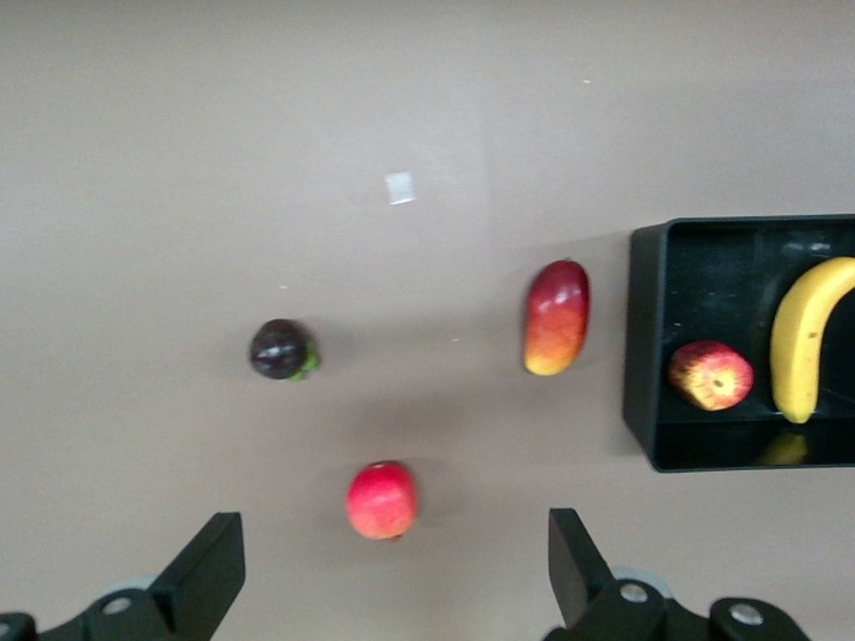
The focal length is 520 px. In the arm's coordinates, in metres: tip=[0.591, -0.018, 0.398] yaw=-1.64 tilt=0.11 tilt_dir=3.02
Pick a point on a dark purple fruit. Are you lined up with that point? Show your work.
Dark purple fruit: pixel (281, 343)
Where the gripper would land: (424, 309)
Gap right in the image ≈ -0.141 m
Gap up in the image ≈ -0.022 m
Image right, in the arm's axes = (cos(yaw), sin(yaw)) = (cos(-1.64), sin(-1.64)) = (-0.069, -0.998)
Image up, in the arm's axes = (-sin(yaw), cos(yaw)) = (0.998, -0.069)
Move = gap right * image right + gap up * image up = -0.141 * (-0.069, -0.998) + (-0.022) * (0.998, -0.069) = (-0.012, 0.142) m
New position = tip + move = (0.591, -0.018) + (-0.012, 0.142) = (0.579, 0.124) m
Distance to move = sqrt((-0.012)^2 + 0.142^2) = 0.143 m
Lined up (within 0.02 m)? 0.143 >= 0.02, so no
